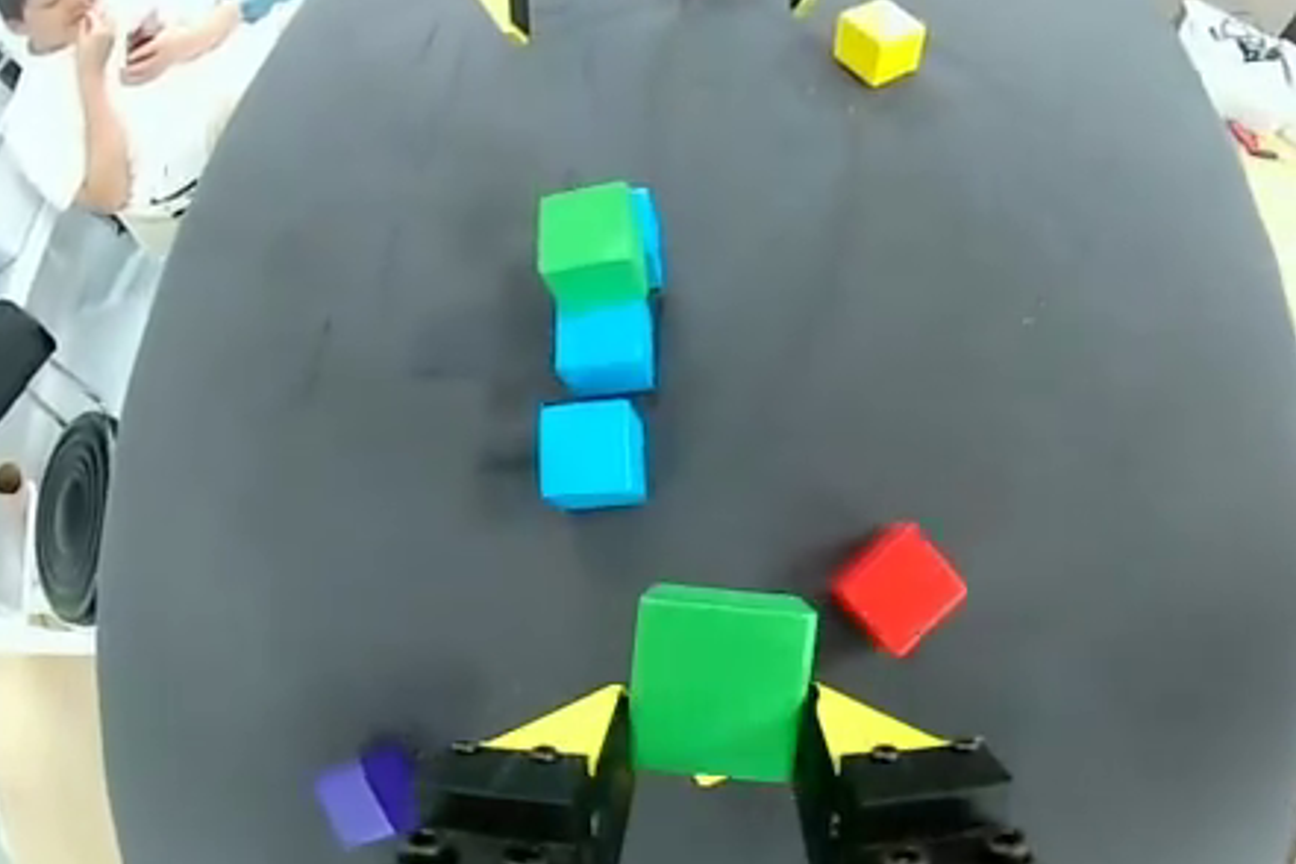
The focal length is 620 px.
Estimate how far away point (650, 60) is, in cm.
27.1
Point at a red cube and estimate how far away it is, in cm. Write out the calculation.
Position in the image: (900, 589)
Endpoints: (858, 628), (935, 551)
Size in pixels = √((935 − 858)² + (628 − 551)²) = 109 px
Physical size ≈ 3.4 cm
Depth = focal length × physical size ÷ size in pixels = 620 × 3.4 ÷ 109 = 19.3 cm
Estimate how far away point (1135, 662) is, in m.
0.196
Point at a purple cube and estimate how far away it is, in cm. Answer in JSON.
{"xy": [362, 797], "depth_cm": 17.7}
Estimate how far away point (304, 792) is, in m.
0.205
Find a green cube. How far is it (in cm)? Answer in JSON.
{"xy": [721, 680], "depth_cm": 9.8}
